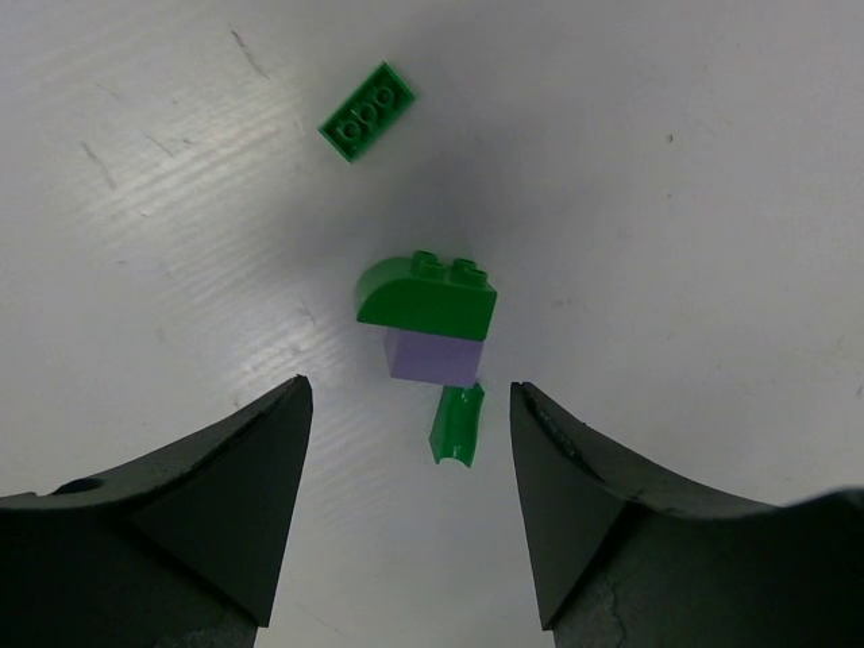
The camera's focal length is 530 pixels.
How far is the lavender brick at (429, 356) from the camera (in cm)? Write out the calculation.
Actual size ~ 1.8 cm
Edge pixels: (426, 382), (433, 335)
Size in the image = sqrt((433 - 426)**2 + (382 - 335)**2) = 48 px
Distance = focal length * actual size / size in the image = 530 * 1.8 / 48 = 19.9 cm
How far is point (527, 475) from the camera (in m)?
0.126
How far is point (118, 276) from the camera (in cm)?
19.3
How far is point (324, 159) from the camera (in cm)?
19.0
